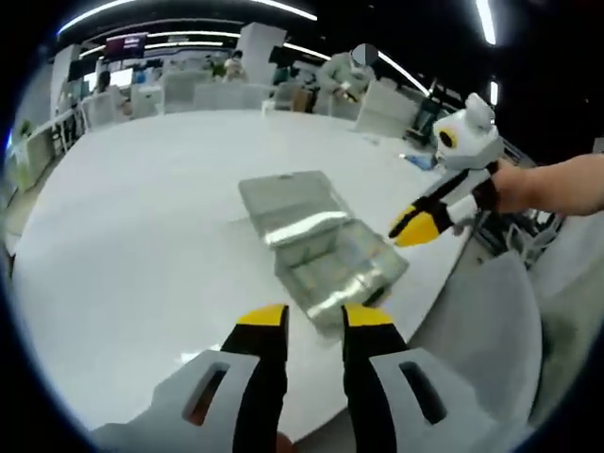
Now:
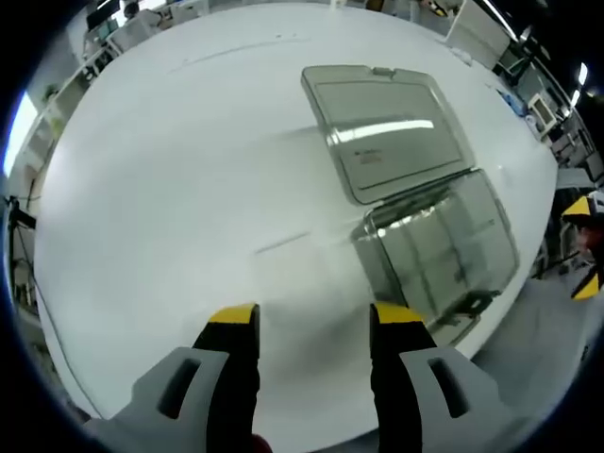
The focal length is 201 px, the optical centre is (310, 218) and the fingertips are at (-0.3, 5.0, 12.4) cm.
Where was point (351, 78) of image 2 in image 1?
[268, 183]
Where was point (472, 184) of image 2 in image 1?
[354, 229]
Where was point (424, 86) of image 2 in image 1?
[317, 179]
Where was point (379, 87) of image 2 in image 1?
[287, 185]
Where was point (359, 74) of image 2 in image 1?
[272, 180]
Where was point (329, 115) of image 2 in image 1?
[255, 209]
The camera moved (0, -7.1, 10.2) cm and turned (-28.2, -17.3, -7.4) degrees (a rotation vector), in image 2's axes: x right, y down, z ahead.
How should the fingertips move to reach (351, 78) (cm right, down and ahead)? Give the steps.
Same point in image 1: (268, 183)
Lens distortion: too large to triangulate
Depth by eye ~ 13.8 cm
Right of the camera ~ 3.5 cm
Down from the camera ~ -11.9 cm
Offset = (right, down, depth) - fingertips = (3.5, -11.9, 13.8) - (-0.3, 5.0, 12.4) = (3.8, -16.9, 1.4) cm
If I closed now, would that point be between the fingertips? no
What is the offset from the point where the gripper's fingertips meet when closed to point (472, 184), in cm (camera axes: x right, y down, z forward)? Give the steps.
Same point in image 1: (354, 229)
Lens distortion: too large to triangulate
Depth by eye ~ 16.4 cm
Right of the camera ~ 17.6 cm
Down from the camera ~ -3.7 cm
Offset = (right, down, depth) - fingertips = (17.6, -3.7, 16.4) - (-0.3, 5.0, 12.4) = (17.9, -8.7, 4.0) cm
If I closed now, would that point be between the fingertips? no
